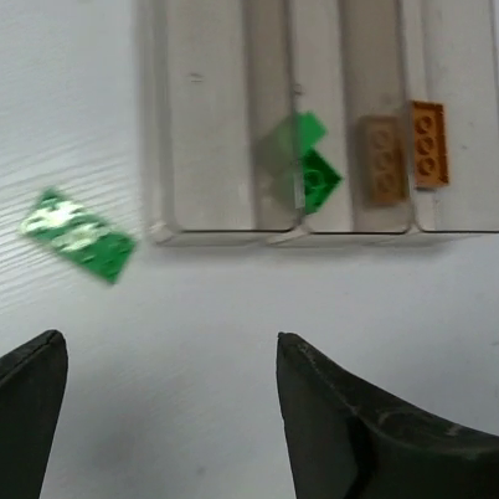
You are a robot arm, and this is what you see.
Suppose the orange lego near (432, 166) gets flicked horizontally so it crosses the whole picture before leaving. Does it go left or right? Left
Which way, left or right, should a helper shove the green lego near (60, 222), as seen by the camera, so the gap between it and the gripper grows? Left
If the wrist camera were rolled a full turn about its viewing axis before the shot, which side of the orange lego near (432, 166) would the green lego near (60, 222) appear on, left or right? Left
